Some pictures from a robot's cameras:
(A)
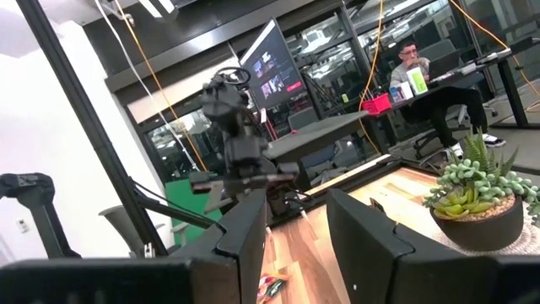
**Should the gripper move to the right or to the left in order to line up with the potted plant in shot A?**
right

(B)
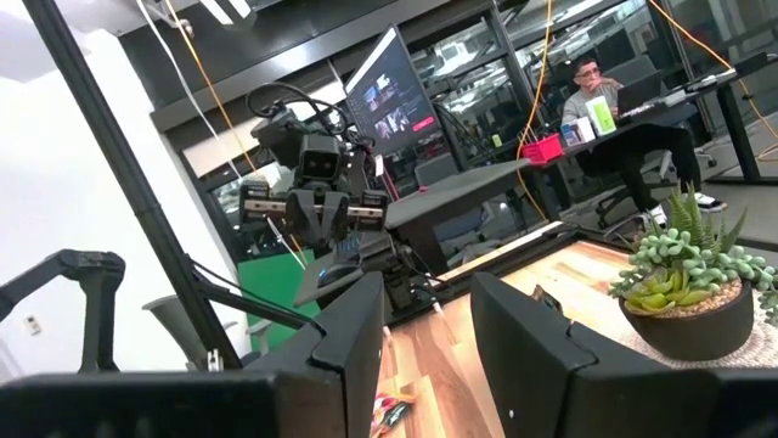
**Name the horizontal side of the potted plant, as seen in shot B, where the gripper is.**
left

